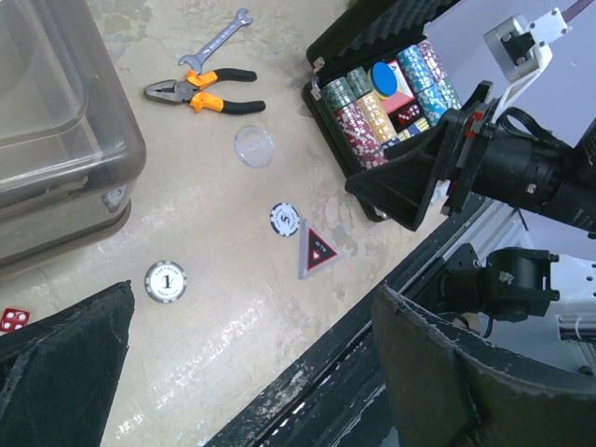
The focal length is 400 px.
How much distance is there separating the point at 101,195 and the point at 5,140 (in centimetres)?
4.5

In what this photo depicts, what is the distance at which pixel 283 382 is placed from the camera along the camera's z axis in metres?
0.43

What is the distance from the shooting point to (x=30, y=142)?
15.1cm

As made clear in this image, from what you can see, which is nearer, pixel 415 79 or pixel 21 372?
pixel 21 372

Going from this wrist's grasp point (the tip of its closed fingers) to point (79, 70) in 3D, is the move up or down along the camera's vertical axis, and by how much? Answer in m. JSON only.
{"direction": "up", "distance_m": 0.091}

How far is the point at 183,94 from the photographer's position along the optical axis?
41.4cm

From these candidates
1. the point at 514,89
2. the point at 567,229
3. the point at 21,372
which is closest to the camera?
the point at 21,372

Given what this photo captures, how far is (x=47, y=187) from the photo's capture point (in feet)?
0.52

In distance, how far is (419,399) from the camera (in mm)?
102

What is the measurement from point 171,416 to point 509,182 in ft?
1.15

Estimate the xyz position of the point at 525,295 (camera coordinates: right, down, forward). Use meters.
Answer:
(0.270, 0.086, 0.489)

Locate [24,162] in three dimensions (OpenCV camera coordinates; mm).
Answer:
(-107, -24, 149)

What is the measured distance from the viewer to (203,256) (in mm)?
404

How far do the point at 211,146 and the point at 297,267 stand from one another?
0.17 meters

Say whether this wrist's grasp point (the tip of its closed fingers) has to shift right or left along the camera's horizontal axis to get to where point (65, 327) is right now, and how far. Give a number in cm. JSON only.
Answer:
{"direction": "left", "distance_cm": 4.1}

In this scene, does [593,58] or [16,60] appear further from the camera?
[593,58]

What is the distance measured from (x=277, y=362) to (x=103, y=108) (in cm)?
33.5

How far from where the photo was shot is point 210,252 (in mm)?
410

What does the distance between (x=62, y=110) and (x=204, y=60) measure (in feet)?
1.05

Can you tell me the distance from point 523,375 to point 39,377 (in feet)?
0.32

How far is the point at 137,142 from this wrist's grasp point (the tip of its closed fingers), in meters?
0.09

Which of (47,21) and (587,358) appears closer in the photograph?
(47,21)

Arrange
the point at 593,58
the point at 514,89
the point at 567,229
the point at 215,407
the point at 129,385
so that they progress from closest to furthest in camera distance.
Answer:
the point at 514,89 → the point at 129,385 → the point at 215,407 → the point at 593,58 → the point at 567,229

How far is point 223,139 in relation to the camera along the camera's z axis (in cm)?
44.4

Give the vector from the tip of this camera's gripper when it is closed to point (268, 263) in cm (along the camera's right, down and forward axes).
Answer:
(-1.7, 1.9, 30.2)

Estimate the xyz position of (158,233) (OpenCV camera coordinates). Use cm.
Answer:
(-13.6, 0.9, 38.1)

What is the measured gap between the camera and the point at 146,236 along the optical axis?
1.224ft
